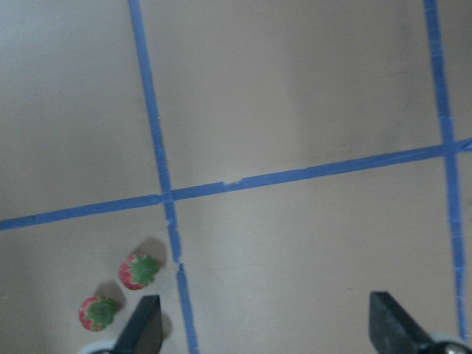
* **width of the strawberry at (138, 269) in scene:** 33 mm
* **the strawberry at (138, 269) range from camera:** 307 mm
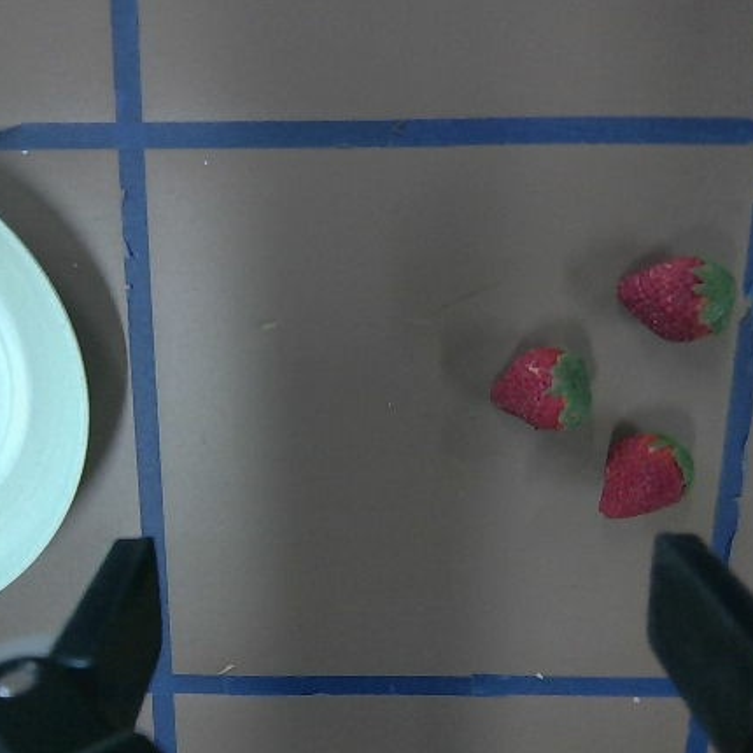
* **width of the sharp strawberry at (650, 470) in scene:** 31 mm
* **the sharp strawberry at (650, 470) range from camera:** 304 mm
